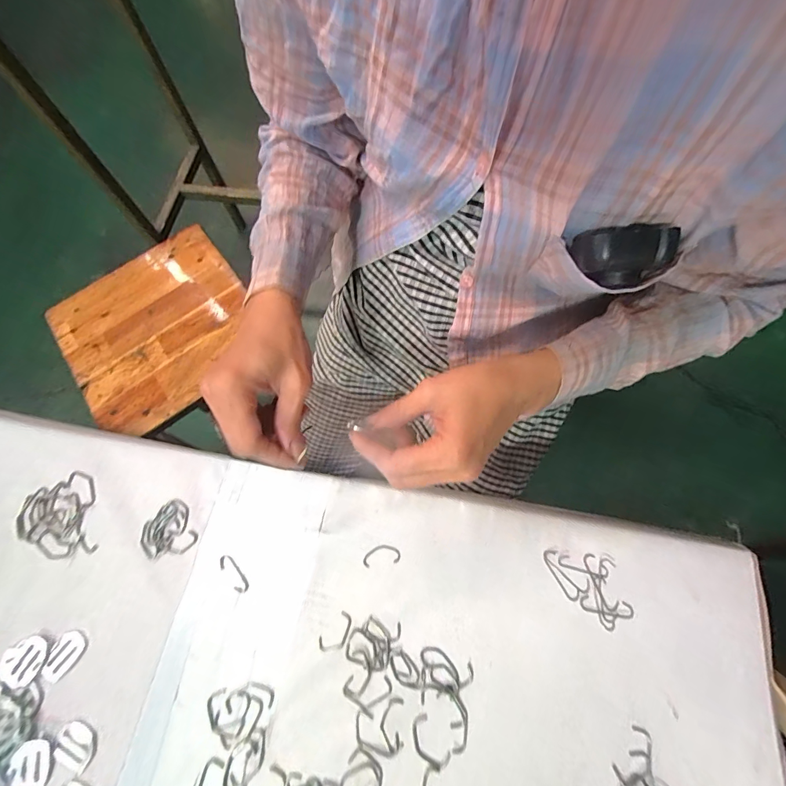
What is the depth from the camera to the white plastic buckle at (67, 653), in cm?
31.8
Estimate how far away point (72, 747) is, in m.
0.294
